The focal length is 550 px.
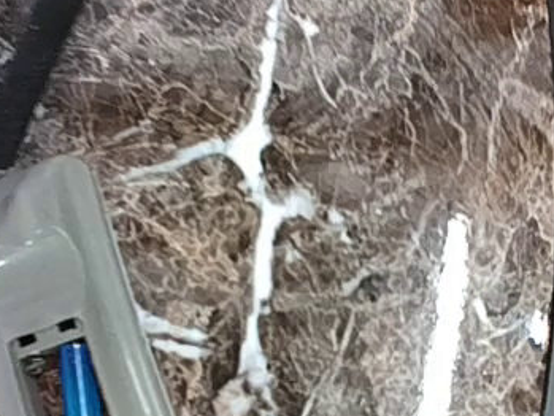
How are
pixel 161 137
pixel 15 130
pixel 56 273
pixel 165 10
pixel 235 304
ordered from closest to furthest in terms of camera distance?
pixel 15 130 < pixel 56 273 < pixel 235 304 < pixel 161 137 < pixel 165 10

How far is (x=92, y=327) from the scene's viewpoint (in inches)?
5.49

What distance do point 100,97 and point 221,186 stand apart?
5.9 cm

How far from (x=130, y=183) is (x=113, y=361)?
0.065 m

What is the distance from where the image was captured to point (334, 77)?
196 millimetres

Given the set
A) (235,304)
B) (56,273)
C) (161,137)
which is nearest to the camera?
(56,273)

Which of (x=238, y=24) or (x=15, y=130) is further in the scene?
(x=238, y=24)

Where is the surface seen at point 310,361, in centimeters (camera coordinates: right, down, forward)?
(1.0, 4.6, 15.8)

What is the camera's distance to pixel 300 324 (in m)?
0.162

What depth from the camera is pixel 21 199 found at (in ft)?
0.499

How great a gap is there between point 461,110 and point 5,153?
0.153 meters

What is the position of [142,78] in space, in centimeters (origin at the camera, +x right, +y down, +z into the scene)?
(-5.0, -4.8, 19.4)

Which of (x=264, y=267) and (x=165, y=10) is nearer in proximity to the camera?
(x=264, y=267)

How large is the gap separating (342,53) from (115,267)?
0.115 metres

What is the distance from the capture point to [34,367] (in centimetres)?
13.9

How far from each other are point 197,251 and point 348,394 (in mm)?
64

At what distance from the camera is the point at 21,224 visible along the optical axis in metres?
0.149

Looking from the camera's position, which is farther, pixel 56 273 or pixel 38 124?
pixel 38 124

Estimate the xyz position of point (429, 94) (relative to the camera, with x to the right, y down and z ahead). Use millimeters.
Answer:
(56, -43, 195)

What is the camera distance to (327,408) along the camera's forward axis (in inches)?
6.03

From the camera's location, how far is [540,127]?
0.192 meters

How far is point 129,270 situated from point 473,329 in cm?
11.1

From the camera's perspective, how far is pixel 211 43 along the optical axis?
7.89 inches
